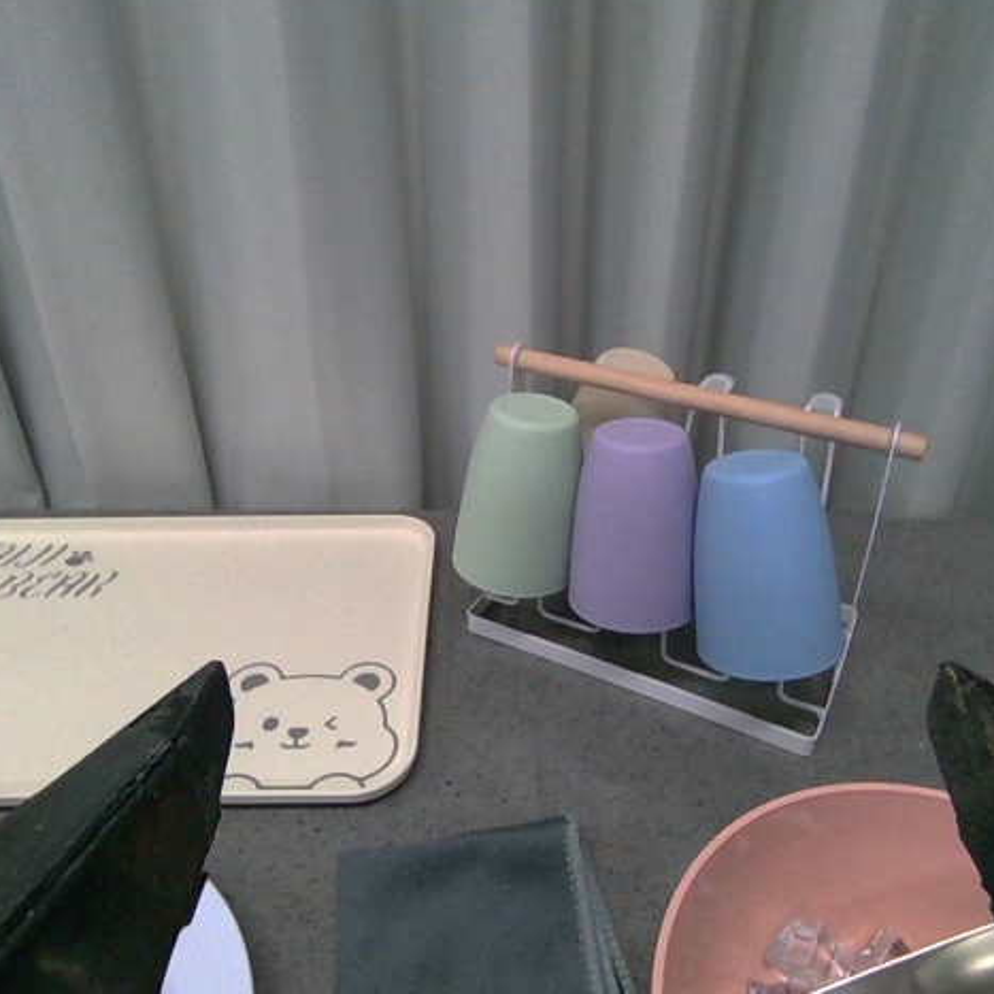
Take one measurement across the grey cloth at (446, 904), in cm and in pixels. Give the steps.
Actual size ≈ 12.2 cm
Opposite edges: (337, 904), (605, 904)
Apparent size = 605 - 337 = 268 px
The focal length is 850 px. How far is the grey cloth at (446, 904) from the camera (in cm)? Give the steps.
Depth = focal length · actual size / apparent size = 850 · 12.2 / 268 = 38.7 cm
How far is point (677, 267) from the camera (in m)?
0.620
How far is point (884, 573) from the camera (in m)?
0.627
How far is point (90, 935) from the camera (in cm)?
7.0
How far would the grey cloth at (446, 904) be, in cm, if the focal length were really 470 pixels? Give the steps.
Depth = focal length · actual size / apparent size = 470 · 12.2 / 268 = 21.4 cm
